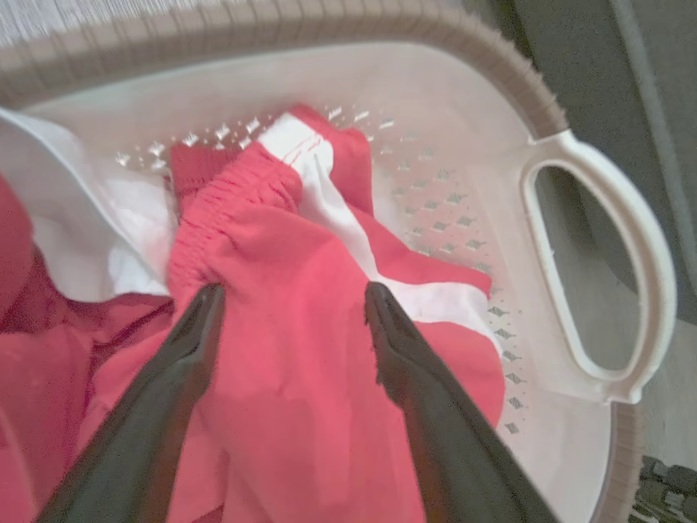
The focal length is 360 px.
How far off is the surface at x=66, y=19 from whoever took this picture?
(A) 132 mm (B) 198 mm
(B) 198 mm
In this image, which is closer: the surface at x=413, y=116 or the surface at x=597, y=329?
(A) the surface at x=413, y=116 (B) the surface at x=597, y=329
(A) the surface at x=413, y=116
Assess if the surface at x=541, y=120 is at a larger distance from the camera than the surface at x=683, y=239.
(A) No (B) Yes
(A) No
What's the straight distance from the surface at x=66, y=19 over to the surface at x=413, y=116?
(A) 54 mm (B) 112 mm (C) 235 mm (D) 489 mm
(C) 235 mm
